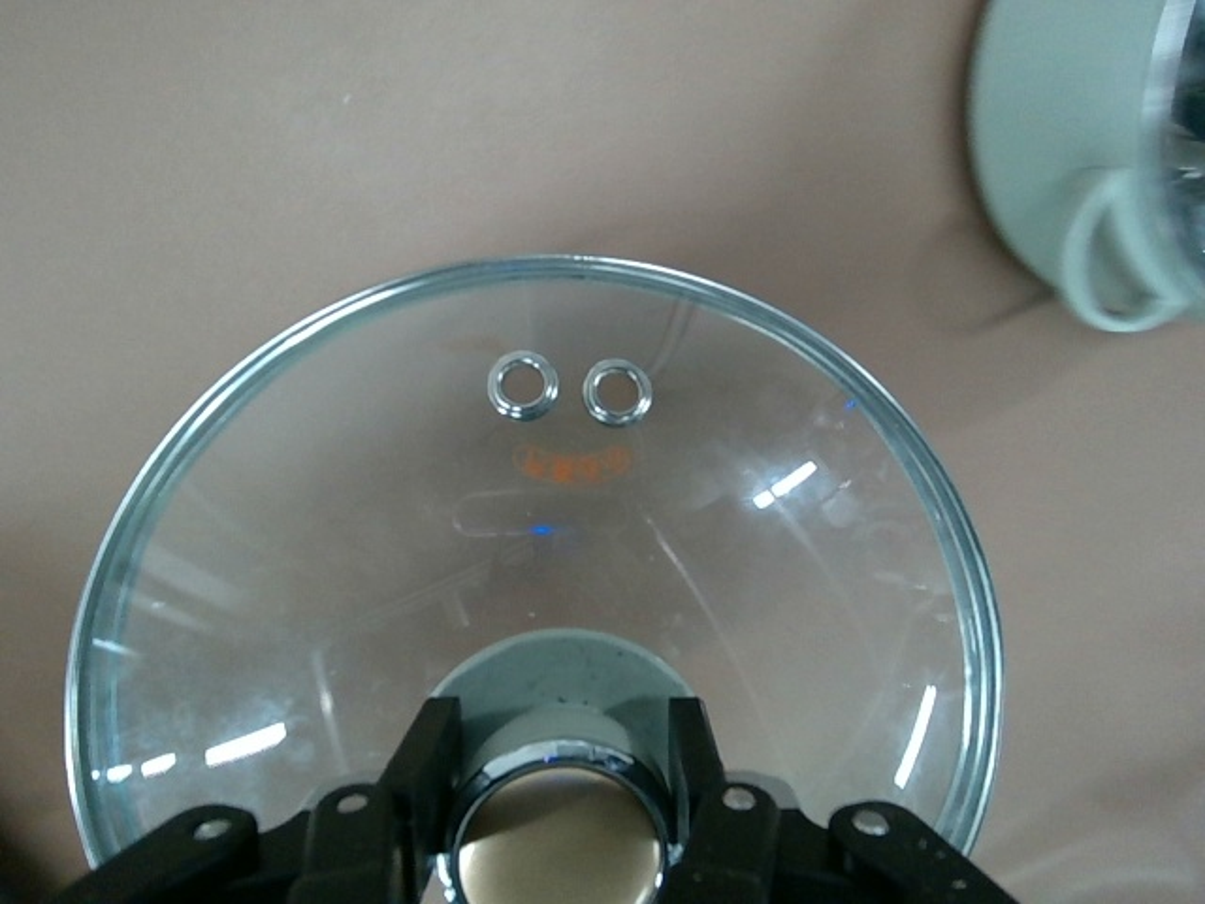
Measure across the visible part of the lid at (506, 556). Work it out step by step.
Physical size: about 23.2 cm
Edge pixels: (96, 563), (980, 550)
Size in pixels = sqrt((980 - 96)^2 + (563 - 550)^2) = 884 px
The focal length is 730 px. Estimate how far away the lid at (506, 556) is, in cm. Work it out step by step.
Distance = focal length * physical size / size in pixels = 730 * 23.2 / 884 = 19.2 cm
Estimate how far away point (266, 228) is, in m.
0.363
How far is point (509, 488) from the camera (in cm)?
23.0
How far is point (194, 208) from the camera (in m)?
0.356
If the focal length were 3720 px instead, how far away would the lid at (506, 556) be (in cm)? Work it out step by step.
Distance = focal length * physical size / size in pixels = 3720 * 23.2 / 884 = 97.6 cm
